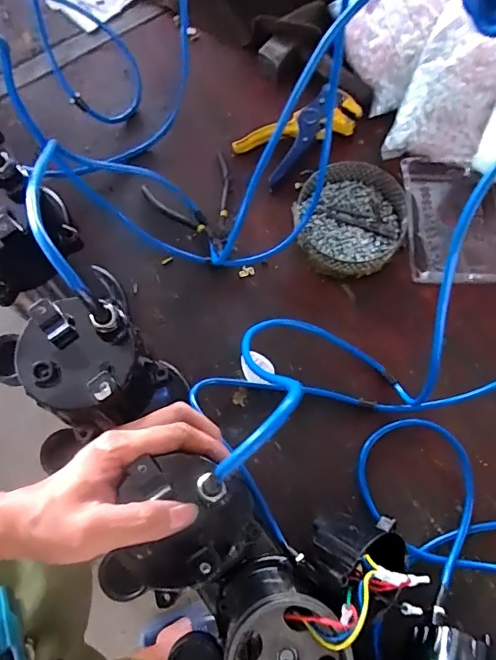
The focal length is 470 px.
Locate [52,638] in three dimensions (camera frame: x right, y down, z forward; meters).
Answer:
(-0.204, 0.322, 0.462)

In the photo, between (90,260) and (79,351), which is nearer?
(79,351)

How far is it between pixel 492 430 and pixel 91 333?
0.458 meters

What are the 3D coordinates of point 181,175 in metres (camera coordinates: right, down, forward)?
(-0.088, -0.203, 0.651)

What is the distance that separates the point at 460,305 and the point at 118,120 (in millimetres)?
520

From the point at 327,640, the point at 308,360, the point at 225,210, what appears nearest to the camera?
the point at 327,640

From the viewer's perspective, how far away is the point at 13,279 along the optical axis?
1.321 feet

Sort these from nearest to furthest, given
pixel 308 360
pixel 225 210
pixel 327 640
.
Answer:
pixel 327 640
pixel 308 360
pixel 225 210

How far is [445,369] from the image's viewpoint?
561mm

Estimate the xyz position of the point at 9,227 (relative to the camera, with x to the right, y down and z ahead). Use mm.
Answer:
(-173, -73, 356)

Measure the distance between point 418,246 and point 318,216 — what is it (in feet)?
0.434

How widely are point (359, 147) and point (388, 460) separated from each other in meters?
0.426

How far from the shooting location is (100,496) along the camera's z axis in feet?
0.921

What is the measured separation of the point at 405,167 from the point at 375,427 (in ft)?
1.085

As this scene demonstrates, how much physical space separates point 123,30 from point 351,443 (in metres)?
0.679

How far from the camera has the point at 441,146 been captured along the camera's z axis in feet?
2.099

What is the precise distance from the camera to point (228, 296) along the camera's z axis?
61.5cm

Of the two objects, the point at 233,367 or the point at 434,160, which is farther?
the point at 434,160

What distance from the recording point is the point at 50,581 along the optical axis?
493mm

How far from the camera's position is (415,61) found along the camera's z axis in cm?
66.7

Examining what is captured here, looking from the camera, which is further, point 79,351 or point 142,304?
point 142,304

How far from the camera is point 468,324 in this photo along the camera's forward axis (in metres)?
0.570

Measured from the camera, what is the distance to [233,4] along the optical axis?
0.761 m
